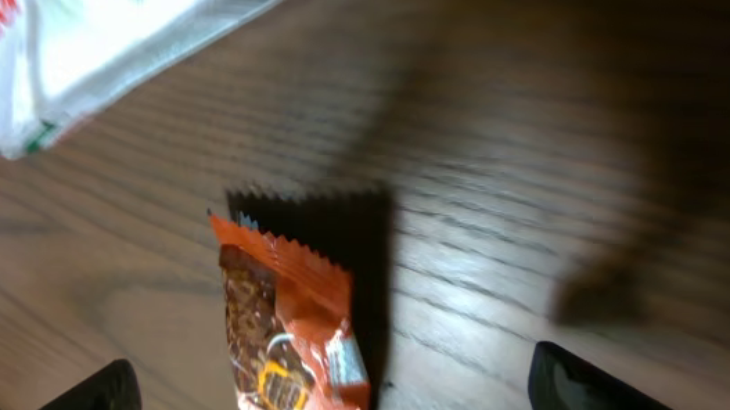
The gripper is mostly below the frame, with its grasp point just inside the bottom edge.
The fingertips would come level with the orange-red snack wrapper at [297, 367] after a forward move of 2.1 cm.
